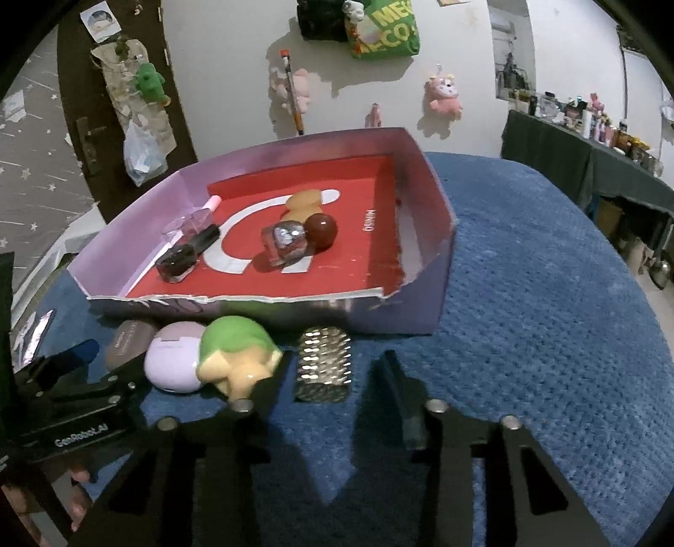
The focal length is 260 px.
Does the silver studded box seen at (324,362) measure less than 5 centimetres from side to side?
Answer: yes
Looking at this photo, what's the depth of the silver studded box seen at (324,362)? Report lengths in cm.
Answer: The depth is 11.1 centimetres.
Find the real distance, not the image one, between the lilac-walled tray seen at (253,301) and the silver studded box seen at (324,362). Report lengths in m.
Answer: Roughly 0.043 metres.
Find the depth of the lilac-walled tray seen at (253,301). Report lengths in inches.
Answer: I'd estimate 4.5 inches.
